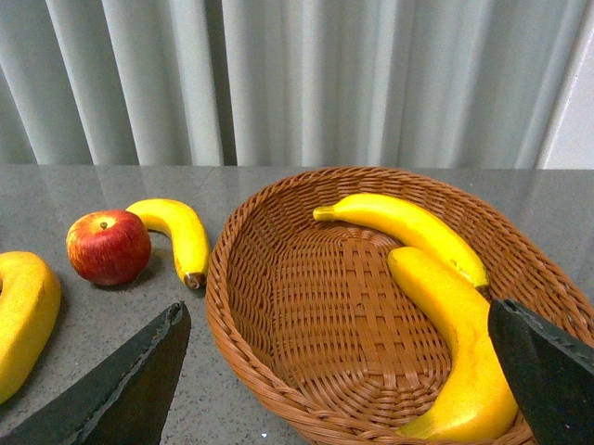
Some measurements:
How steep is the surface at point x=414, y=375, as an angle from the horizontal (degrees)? 2 degrees.
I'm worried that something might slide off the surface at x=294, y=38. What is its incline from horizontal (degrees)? 90 degrees.
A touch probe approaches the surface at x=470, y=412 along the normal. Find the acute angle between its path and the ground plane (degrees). 79 degrees.
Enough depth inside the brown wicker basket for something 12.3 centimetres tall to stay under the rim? No.
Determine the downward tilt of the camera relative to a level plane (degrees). 29 degrees.
